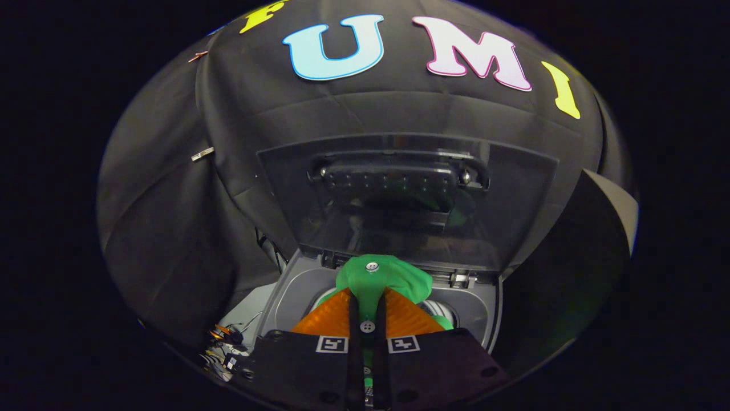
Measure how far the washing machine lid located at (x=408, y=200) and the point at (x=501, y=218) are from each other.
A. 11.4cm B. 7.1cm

A

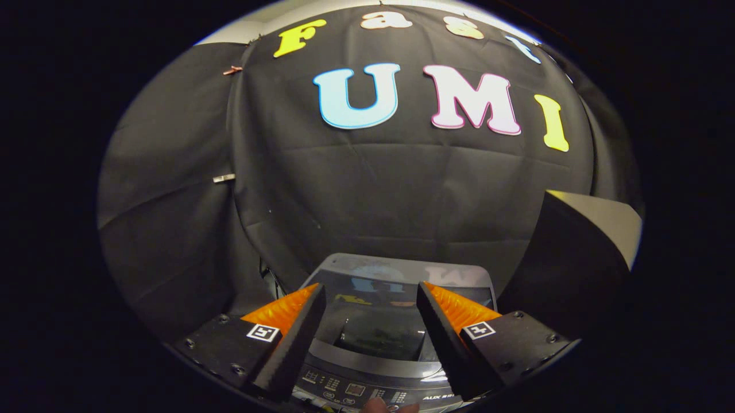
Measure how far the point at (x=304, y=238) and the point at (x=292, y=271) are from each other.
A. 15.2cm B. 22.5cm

B

